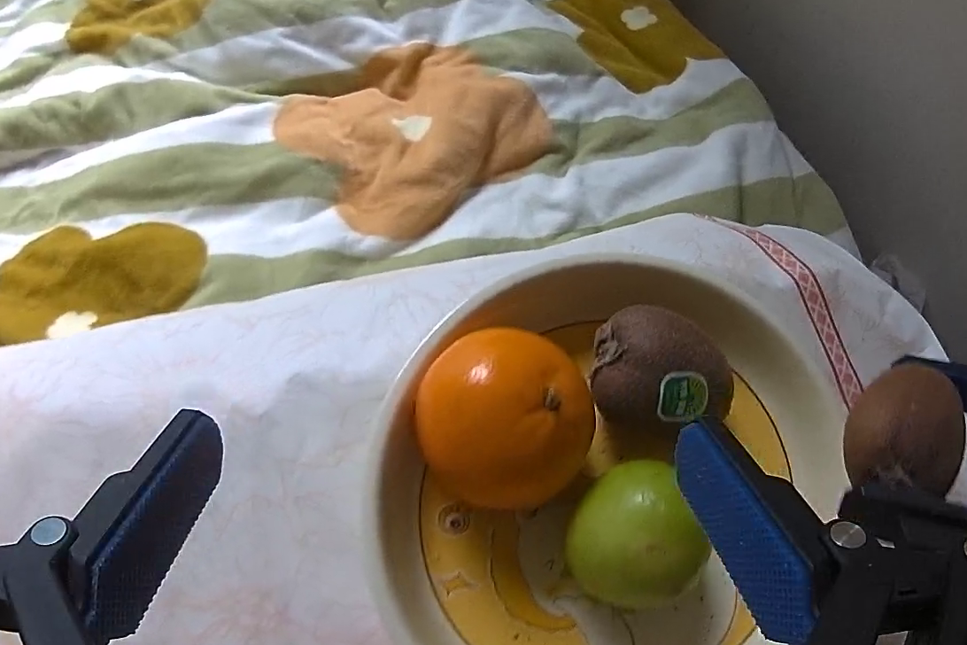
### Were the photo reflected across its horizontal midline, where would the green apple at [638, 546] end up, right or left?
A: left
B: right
B

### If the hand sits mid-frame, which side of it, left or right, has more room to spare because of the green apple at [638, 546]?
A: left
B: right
A

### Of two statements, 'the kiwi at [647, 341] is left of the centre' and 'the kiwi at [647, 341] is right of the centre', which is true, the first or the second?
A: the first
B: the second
B

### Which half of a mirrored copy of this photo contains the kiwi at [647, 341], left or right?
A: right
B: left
B

